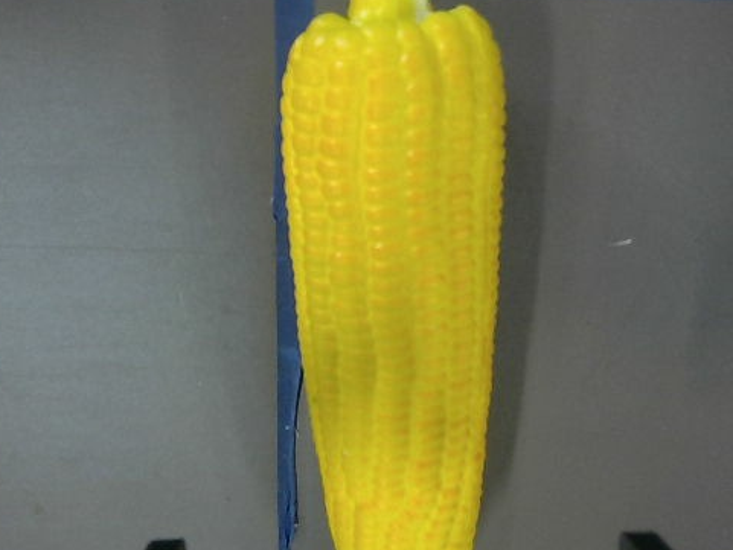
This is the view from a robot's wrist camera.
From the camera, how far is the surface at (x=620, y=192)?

About 0.194 m.

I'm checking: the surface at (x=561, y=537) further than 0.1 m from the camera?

Yep.

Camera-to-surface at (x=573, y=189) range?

The depth is 0.193 m.

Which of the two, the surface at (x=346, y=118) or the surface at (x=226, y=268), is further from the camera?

The surface at (x=226, y=268) is more distant.

